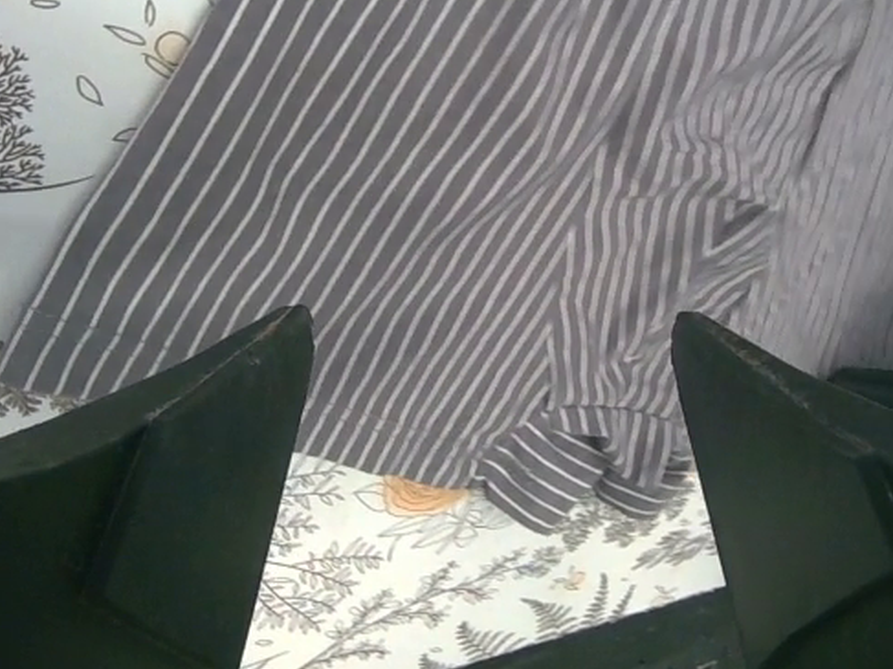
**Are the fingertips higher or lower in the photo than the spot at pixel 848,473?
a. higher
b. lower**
a

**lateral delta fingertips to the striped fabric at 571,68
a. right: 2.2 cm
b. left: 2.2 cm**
a

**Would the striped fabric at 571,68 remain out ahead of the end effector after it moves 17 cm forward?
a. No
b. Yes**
a

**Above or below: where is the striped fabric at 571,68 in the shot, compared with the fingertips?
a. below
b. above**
b

